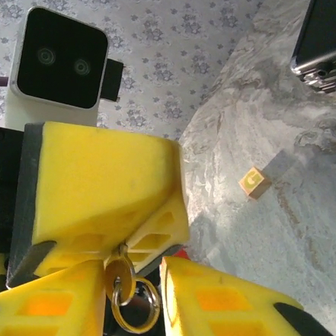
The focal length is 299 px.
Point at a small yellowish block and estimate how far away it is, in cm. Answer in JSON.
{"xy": [254, 182], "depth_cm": 36.6}
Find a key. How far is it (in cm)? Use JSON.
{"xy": [117, 275], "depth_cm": 8.7}
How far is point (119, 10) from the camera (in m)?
0.601
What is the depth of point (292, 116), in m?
0.381
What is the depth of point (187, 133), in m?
0.628
